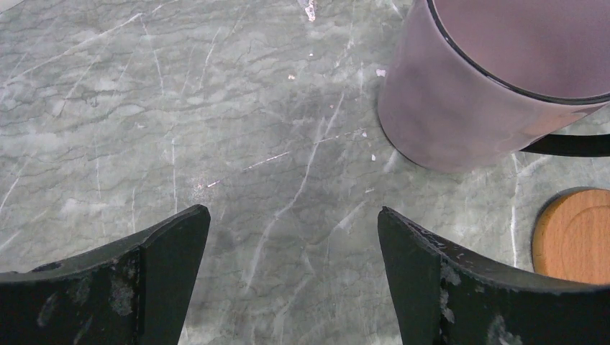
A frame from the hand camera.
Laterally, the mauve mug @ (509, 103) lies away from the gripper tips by 7.9 cm to the right.
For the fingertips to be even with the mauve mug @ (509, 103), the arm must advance 0.9 cm.
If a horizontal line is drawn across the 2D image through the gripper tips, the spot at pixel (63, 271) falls below it.
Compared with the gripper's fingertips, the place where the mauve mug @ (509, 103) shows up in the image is higher.
